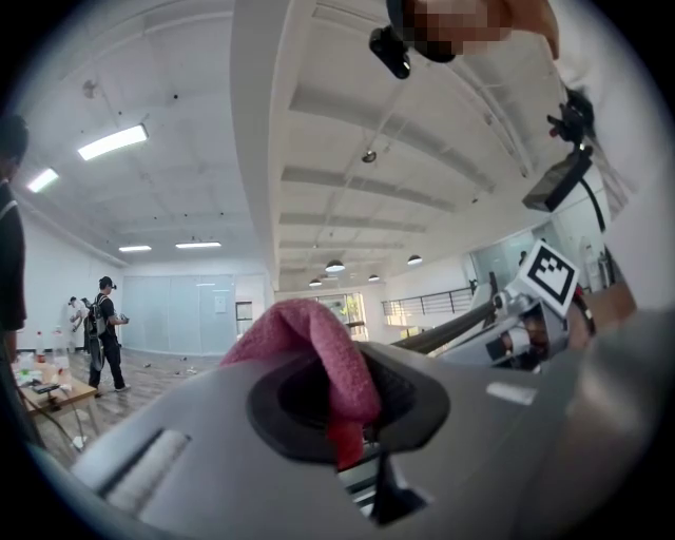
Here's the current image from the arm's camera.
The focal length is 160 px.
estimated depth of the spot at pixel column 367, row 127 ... 1.80 m
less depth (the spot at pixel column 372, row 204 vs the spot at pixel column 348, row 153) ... the spot at pixel column 348, row 153
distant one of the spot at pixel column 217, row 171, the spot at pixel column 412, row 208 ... the spot at pixel column 412, row 208
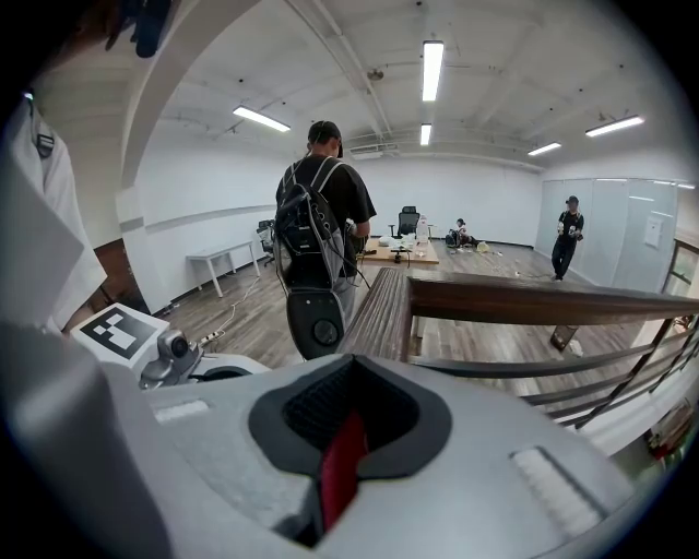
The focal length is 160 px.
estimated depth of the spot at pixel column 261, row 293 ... 2.34 m
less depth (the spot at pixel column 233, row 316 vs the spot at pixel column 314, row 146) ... the spot at pixel column 314, row 146
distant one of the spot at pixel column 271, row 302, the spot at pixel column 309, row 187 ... the spot at pixel column 271, row 302
